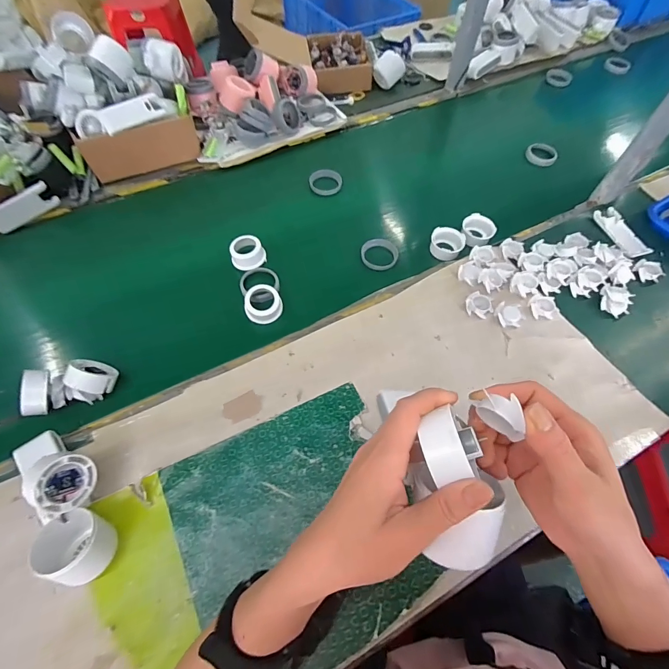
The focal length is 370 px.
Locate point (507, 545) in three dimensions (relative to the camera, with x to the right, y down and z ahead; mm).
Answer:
(183, 224, 394)

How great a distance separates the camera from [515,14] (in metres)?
0.877

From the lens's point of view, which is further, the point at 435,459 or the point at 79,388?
the point at 79,388

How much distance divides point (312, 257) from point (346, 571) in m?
0.454

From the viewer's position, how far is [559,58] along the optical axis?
3.077 feet

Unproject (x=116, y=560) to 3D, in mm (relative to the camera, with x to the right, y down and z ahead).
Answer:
(-220, 228, 376)

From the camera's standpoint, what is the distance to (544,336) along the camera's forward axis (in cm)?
52.9

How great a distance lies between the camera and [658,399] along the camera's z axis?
493mm

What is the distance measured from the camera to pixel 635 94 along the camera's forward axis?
1.119 m

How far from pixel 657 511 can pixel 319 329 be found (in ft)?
3.261

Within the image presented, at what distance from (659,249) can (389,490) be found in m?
0.683

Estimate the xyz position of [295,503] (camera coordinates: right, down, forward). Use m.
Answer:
(-0.043, 0.187, 0.414)

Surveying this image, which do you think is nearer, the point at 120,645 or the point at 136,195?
the point at 120,645

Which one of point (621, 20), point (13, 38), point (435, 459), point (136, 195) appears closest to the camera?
point (435, 459)

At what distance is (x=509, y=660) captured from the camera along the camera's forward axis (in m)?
0.408

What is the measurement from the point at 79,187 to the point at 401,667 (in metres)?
0.854

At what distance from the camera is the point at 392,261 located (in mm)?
614

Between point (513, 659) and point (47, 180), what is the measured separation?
3.076 feet

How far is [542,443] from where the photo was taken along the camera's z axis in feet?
0.727

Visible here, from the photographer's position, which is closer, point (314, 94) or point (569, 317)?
point (569, 317)

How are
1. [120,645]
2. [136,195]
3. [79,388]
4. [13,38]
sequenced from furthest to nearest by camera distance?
1. [13,38]
2. [136,195]
3. [79,388]
4. [120,645]

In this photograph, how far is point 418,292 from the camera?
1.845 feet

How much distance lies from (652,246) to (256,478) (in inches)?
28.29
